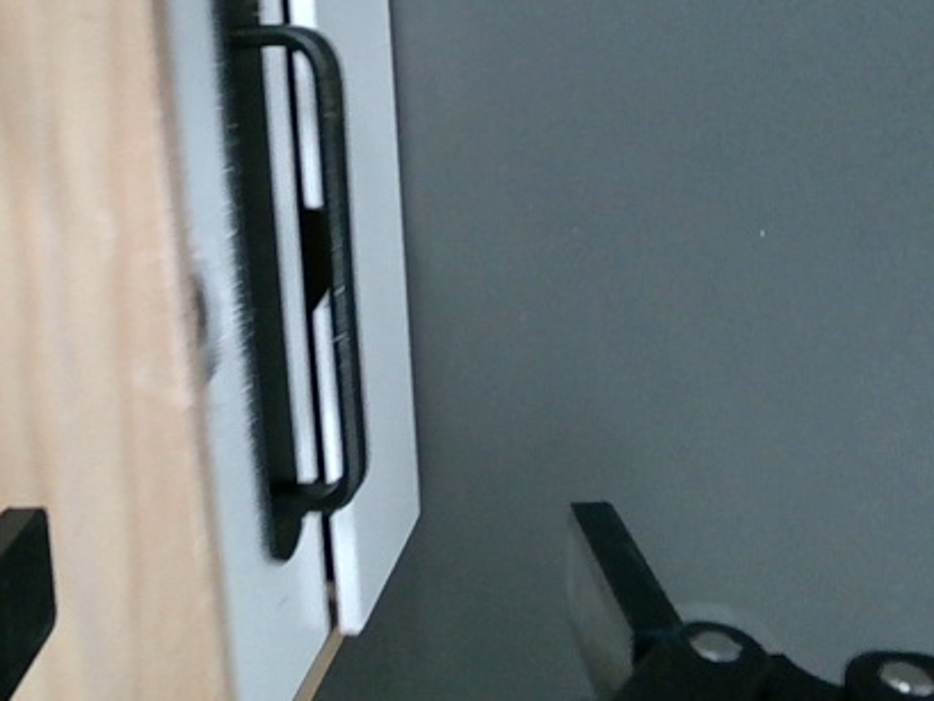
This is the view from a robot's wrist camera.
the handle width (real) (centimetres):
3.7
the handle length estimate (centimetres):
17.3
